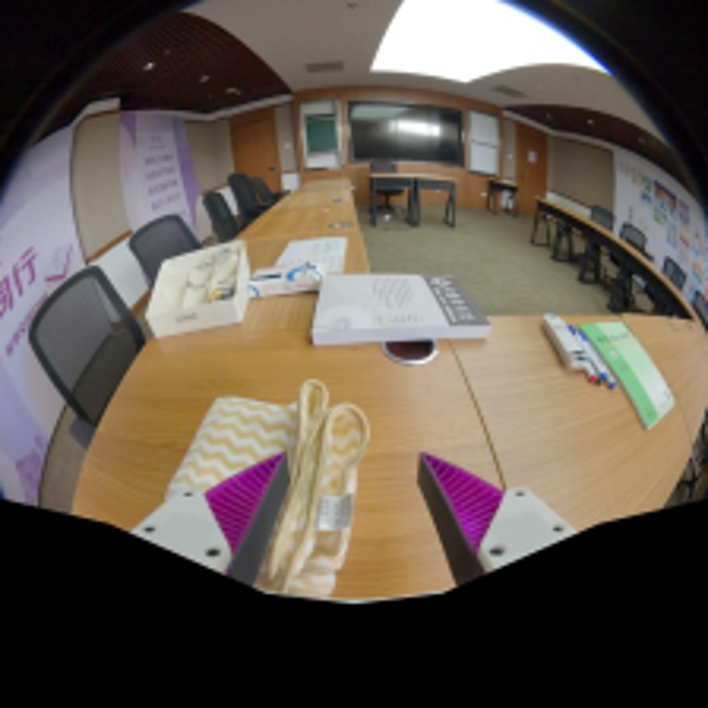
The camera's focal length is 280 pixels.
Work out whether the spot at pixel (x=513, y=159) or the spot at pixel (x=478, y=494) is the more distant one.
The spot at pixel (x=513, y=159).
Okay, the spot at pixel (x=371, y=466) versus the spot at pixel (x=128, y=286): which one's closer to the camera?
The spot at pixel (x=371, y=466).
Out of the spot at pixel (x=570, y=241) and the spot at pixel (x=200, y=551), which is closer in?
The spot at pixel (x=200, y=551).
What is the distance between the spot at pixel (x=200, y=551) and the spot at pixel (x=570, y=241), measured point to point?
4.252m.
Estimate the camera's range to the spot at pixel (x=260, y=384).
0.369m.
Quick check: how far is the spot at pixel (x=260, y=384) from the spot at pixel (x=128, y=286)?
2.871m.
